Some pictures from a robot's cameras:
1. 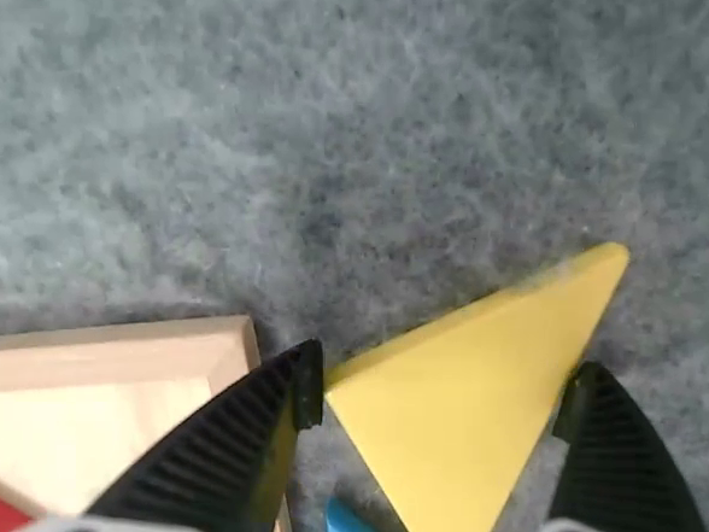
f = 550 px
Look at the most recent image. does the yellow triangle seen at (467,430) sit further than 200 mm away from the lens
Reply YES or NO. NO
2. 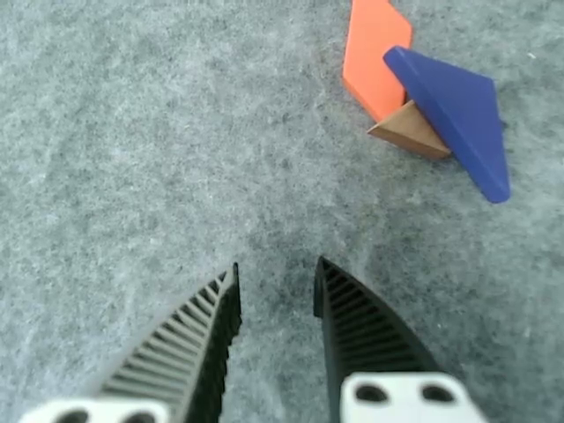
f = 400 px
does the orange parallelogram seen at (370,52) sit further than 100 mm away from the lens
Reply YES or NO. YES
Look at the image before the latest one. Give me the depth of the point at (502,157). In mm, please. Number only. 111
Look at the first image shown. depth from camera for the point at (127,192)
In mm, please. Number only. 117
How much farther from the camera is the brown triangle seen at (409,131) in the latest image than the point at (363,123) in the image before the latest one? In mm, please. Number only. 33
